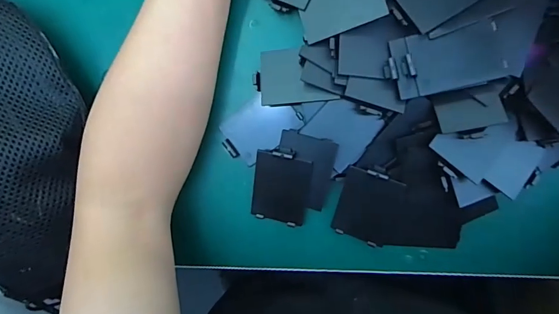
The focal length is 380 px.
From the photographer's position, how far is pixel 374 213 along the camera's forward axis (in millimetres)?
306

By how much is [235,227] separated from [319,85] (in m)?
0.137

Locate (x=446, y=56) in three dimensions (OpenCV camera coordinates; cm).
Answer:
(11.9, -7.2, 27.1)

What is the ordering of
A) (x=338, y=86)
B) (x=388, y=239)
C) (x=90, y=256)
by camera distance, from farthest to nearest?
(x=388, y=239)
(x=338, y=86)
(x=90, y=256)

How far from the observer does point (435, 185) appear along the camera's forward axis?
286mm

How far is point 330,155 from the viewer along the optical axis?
300mm

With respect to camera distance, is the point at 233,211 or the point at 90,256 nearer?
the point at 90,256

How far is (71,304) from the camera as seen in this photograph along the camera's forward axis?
242mm

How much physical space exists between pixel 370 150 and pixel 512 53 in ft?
0.385

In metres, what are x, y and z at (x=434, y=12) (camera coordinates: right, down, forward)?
(0.111, -0.103, 0.272)

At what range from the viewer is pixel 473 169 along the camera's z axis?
0.278m

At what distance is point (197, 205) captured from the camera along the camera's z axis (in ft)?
1.036

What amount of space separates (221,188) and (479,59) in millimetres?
219

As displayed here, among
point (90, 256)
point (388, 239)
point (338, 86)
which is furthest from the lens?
point (388, 239)

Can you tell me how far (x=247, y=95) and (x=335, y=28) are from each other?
8.9cm

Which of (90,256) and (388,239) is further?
(388,239)

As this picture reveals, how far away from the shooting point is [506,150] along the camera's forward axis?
0.284m

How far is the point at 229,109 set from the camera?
0.317 meters

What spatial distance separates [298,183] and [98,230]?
5.81 inches

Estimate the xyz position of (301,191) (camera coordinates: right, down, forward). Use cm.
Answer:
(1.7, 2.8, 30.6)

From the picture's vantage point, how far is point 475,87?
274mm

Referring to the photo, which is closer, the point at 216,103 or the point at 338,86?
the point at 338,86

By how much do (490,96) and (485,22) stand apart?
52 millimetres
